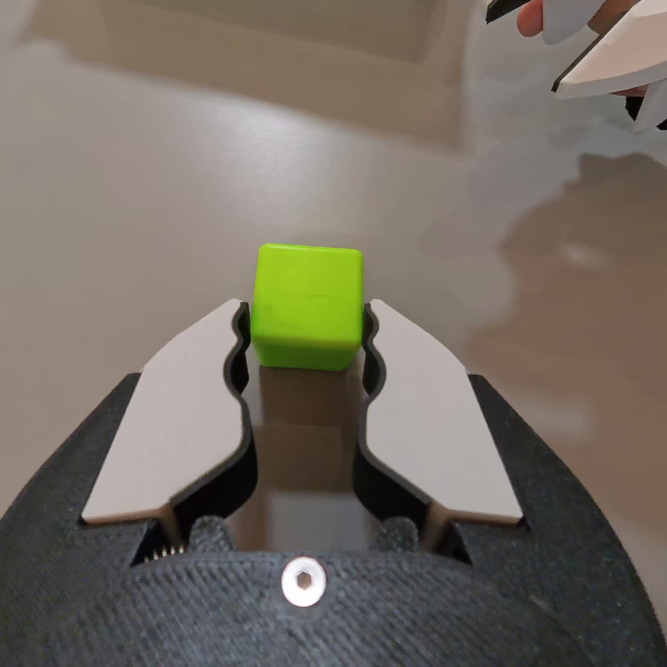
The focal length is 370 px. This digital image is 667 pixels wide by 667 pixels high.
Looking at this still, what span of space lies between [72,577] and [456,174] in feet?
0.77

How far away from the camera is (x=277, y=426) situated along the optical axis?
0.528 ft

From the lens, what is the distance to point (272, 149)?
20.9 centimetres

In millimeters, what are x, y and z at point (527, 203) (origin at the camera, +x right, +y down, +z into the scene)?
(106, -73, 213)

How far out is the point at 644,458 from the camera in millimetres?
173

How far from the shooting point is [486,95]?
237mm

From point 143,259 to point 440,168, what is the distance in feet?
0.56

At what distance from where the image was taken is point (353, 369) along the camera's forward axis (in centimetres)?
17.3

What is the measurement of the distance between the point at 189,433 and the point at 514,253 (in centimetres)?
18.9

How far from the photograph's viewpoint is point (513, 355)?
0.18 m

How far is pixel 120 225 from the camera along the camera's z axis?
0.18m

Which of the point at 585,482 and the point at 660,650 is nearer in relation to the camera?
the point at 660,650

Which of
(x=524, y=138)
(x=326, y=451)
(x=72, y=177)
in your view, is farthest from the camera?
(x=524, y=138)

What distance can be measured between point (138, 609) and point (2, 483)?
150 mm

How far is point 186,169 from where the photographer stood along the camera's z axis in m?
0.20

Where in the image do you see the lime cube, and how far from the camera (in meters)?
(306, 305), 0.135 meters

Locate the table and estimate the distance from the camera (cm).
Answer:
[63,227], 18.1 cm

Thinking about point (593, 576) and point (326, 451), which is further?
point (326, 451)

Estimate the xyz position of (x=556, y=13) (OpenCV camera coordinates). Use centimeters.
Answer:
(9.3, -13.5, 16.1)
